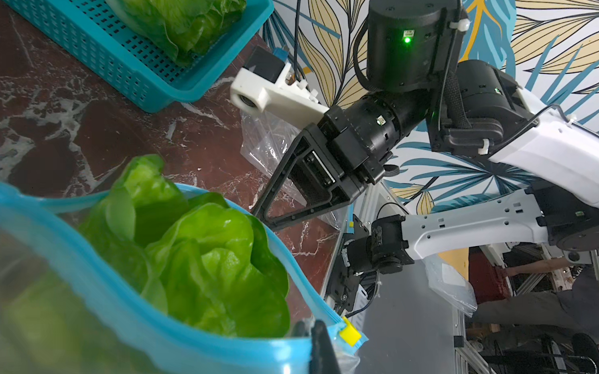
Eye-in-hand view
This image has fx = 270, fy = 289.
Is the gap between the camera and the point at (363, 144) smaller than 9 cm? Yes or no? No
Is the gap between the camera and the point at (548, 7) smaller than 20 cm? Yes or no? No
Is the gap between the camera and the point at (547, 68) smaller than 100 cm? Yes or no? Yes
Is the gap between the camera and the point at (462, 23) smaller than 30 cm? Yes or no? Yes
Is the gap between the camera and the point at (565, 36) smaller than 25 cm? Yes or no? No
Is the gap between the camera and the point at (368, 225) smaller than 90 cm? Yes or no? Yes
